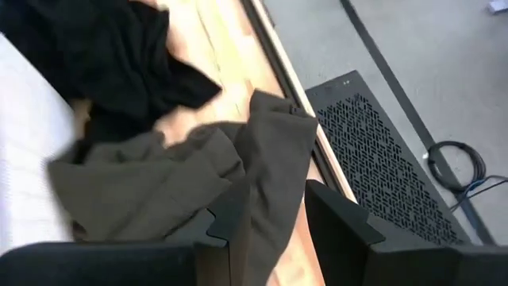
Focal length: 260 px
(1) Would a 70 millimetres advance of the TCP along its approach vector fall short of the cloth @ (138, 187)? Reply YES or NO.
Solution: YES
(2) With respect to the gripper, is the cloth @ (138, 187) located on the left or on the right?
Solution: left
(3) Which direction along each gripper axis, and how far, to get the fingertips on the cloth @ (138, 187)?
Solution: 152 millimetres left / 103 millimetres down / 177 millimetres forward
